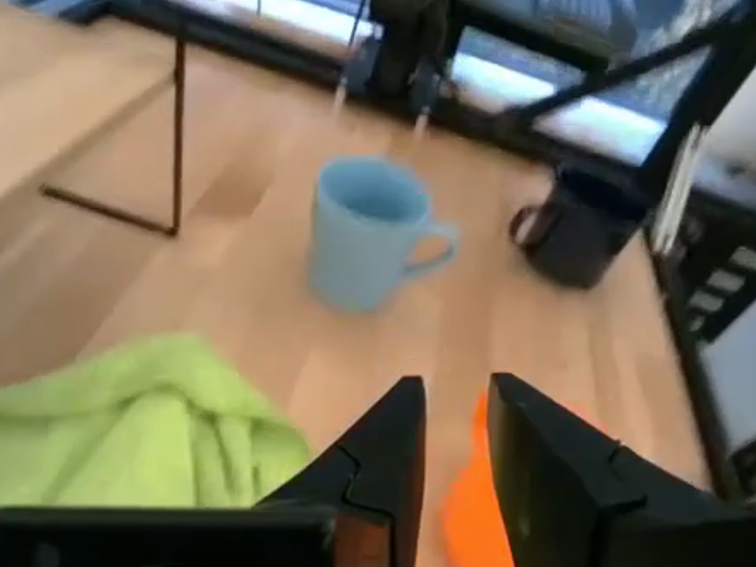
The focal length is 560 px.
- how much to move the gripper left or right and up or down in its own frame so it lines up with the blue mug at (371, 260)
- Go 27 mm left and 55 mm down.
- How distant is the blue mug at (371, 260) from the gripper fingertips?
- I'd put it at 306 mm.
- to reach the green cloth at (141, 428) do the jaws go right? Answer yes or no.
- No.
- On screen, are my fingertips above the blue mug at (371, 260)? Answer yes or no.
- No.
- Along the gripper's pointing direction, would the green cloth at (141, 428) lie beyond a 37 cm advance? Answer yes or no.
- No.
